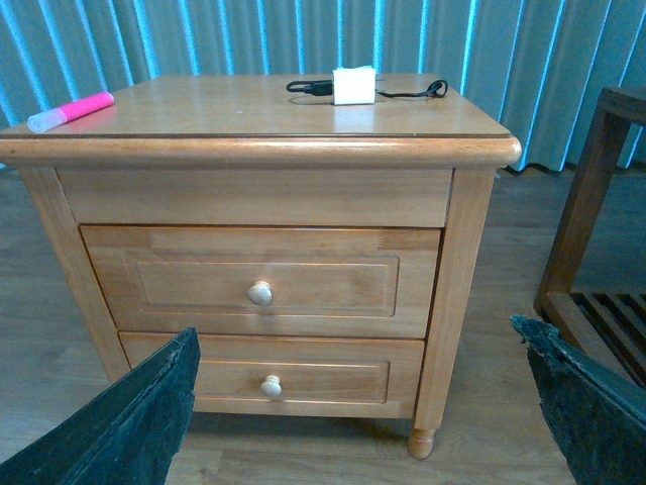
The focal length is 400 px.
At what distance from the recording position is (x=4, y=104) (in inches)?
58.50

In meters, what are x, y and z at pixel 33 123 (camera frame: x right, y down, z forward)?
(-0.276, -0.118, 0.379)

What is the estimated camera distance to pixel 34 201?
402 millimetres

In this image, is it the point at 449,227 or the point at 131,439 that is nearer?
the point at 131,439

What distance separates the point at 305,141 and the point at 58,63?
59.21 inches

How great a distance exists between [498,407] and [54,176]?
2.386 feet

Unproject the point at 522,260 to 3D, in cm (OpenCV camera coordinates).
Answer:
(55.8, 3.6, 112.3)

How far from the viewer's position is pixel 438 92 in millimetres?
518

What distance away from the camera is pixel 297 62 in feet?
4.717

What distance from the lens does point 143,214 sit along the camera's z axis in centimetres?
40.2

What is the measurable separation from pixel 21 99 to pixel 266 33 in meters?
0.943

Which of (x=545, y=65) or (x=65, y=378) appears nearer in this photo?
(x=65, y=378)

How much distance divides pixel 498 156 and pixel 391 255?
0.135 meters

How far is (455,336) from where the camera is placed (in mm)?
462

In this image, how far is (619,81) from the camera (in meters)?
1.450

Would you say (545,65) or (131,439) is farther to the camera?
(545,65)

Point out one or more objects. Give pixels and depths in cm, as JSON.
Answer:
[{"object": "round pale knob", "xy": [260, 293], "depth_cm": 42.4}]

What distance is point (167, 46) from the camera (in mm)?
1394
